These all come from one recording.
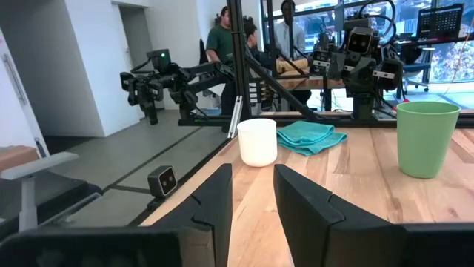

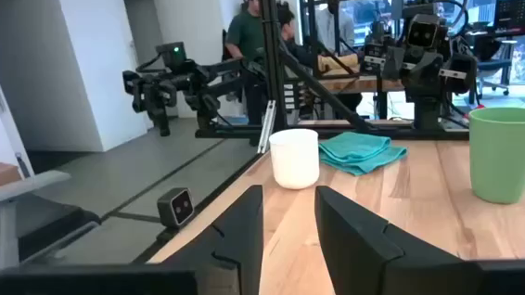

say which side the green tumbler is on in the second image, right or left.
Right.

